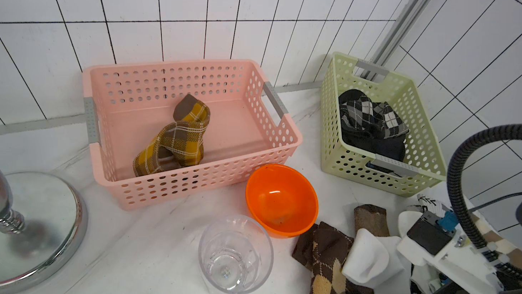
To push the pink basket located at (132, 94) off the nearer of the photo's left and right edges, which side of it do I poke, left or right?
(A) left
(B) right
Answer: (B)
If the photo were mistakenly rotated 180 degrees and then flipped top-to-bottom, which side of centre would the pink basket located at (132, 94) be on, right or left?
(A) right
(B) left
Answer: (A)
